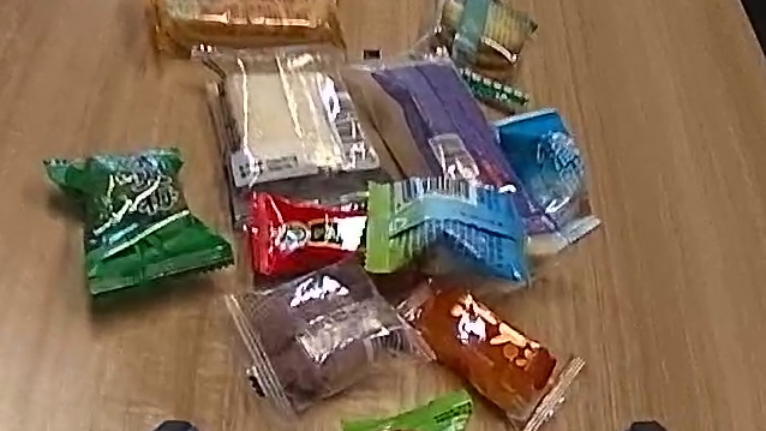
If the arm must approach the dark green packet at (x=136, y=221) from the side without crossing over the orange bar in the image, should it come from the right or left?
left
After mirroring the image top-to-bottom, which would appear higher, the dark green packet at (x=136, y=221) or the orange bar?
the orange bar
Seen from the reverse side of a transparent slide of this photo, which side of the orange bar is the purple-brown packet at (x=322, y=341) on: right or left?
right
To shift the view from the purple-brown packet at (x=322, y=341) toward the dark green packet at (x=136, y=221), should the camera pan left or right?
left
